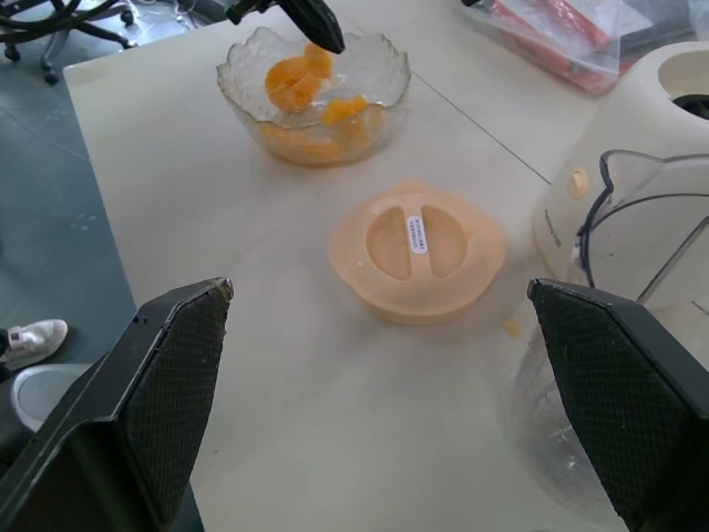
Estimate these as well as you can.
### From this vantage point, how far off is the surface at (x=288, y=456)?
280 millimeters

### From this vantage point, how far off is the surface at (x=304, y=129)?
382 millimeters

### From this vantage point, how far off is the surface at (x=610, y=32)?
479 millimeters

